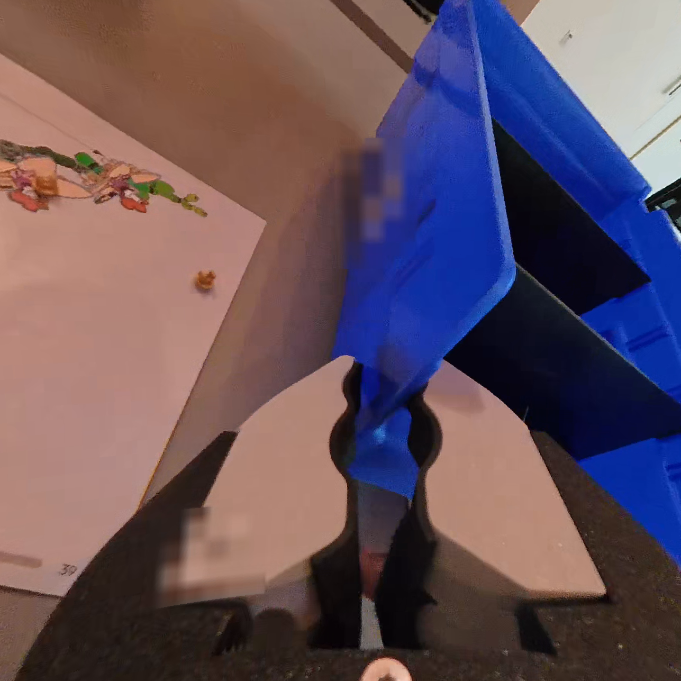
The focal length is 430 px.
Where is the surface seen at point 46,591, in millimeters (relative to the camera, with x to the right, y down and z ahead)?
(-74, 65, 111)

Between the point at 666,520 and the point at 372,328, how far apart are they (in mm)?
184

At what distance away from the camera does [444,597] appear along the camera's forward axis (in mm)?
66

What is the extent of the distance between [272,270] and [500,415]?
0.486ft

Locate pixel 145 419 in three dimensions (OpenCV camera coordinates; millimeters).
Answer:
(-63, 28, 148)

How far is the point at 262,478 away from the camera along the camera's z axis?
8.2cm

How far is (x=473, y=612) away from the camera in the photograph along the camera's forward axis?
0.200ft

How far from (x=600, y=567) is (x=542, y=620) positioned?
0.046 feet

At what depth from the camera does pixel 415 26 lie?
22.09 inches

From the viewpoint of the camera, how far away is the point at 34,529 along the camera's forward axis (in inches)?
4.63

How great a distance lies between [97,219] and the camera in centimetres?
18.2

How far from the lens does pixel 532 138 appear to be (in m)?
0.309

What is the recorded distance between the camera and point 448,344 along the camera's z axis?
10.1 cm

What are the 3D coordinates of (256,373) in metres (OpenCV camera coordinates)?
(-0.033, 0.015, 0.179)

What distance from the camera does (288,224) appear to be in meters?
0.241
